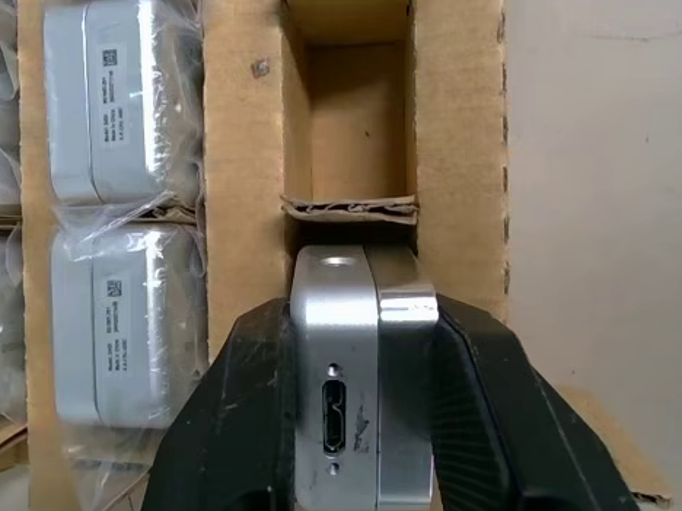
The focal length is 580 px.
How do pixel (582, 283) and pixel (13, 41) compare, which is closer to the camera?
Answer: pixel (13, 41)
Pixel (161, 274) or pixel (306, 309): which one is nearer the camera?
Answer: pixel (306, 309)
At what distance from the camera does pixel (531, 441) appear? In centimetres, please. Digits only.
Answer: 6.3
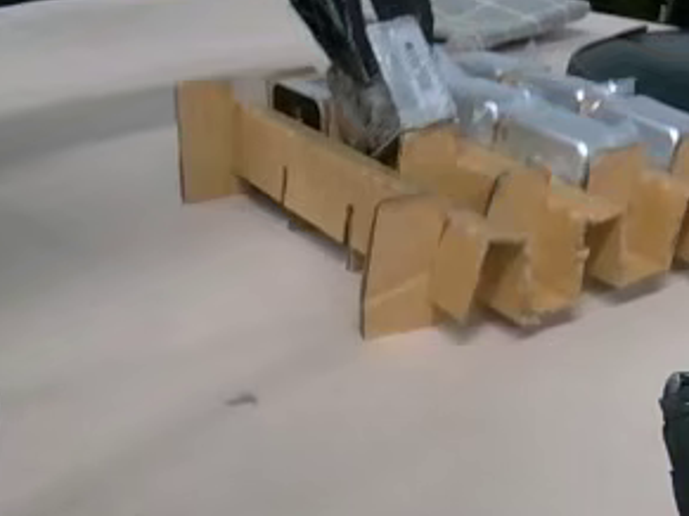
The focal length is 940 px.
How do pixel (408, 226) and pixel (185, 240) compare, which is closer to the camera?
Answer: pixel (408, 226)
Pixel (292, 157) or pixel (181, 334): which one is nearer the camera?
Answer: pixel (181, 334)
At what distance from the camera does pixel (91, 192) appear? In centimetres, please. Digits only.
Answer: 40.9
